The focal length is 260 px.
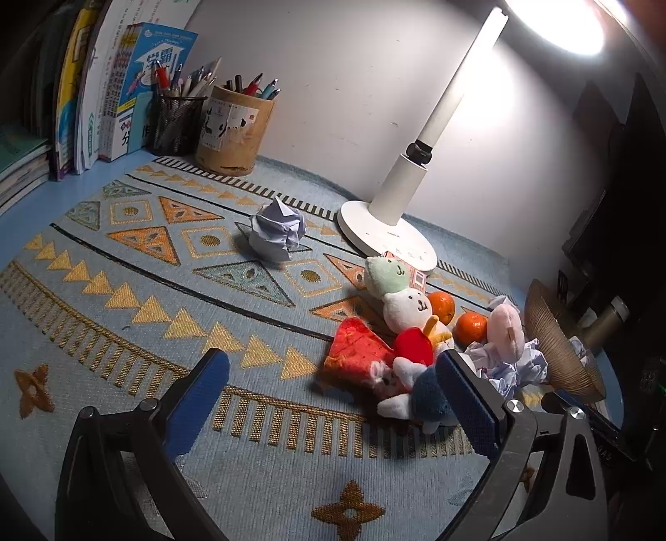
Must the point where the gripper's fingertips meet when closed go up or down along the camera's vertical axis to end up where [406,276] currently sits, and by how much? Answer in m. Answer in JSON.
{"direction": "up", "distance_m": 0.035}

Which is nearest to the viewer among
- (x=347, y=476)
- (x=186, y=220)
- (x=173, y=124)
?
(x=347, y=476)

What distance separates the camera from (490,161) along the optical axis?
36.0 cm

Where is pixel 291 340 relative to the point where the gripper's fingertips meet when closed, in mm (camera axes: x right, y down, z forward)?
(-27, 10, 47)

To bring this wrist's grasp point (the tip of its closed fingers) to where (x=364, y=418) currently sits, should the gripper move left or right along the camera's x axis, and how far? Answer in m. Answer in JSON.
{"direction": "right", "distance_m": 0.023}

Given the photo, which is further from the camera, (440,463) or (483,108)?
(483,108)

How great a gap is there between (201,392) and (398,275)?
0.598 feet

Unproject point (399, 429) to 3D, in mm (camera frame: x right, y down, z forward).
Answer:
(49, 107, 153)

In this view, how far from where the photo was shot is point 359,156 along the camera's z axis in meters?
0.384

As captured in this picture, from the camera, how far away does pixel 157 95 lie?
250 mm

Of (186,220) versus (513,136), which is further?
(513,136)

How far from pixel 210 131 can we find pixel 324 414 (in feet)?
1.149

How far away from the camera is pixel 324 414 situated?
0.144 metres

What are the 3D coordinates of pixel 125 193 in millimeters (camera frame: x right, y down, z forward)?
(-233, -96, 210)

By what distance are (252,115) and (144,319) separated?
27.8 cm

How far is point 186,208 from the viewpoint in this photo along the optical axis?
237mm

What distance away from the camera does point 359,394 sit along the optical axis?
6.51 inches

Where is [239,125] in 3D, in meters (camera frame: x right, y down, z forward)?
(-0.118, -0.199, 0.276)

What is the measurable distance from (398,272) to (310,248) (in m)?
0.101

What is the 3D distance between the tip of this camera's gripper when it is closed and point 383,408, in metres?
0.055

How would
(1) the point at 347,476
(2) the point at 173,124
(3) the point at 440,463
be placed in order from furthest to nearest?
(2) the point at 173,124 > (3) the point at 440,463 > (1) the point at 347,476

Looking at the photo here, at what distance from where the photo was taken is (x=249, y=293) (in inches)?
7.64

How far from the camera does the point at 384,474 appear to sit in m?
0.123

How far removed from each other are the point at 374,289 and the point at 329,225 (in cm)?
13.8

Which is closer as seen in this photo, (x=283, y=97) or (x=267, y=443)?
(x=267, y=443)

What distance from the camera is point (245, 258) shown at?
0.221 meters

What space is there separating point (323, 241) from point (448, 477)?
26.8cm
